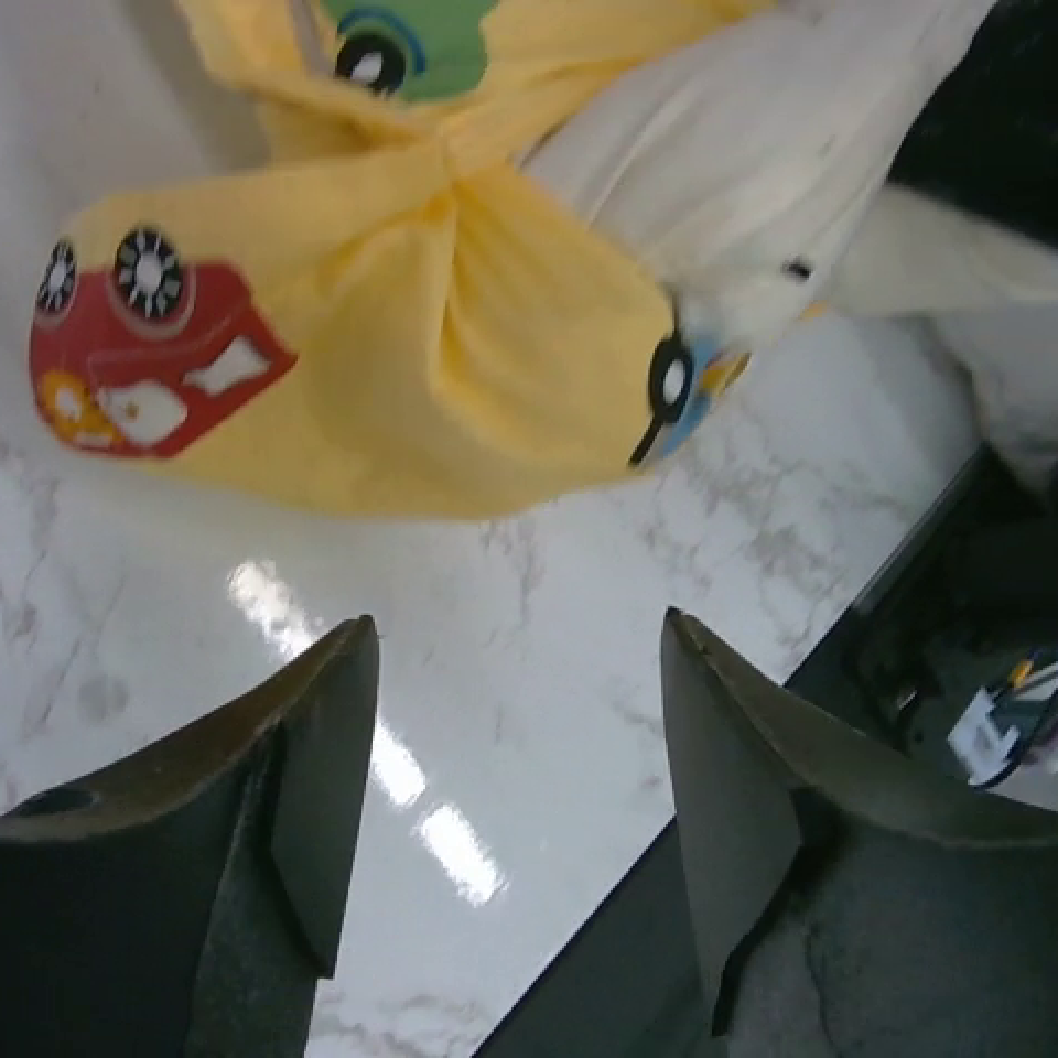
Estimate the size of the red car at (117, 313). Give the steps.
True span ≈ 5.2 cm
Edge pixels: (65, 240), (205, 433)
Span in pixels = sqrt((205 - 65)^2 + (433 - 240)^2) = 238 px
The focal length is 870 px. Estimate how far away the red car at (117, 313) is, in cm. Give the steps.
Depth = focal length * true span / span in pixels = 870 * 5.2 / 238 = 19.0 cm
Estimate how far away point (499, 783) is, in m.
0.304
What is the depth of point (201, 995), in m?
0.077
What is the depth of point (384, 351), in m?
0.187
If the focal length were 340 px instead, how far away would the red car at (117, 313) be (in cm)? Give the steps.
Depth = focal length * true span / span in pixels = 340 * 5.2 / 238 = 7.4 cm
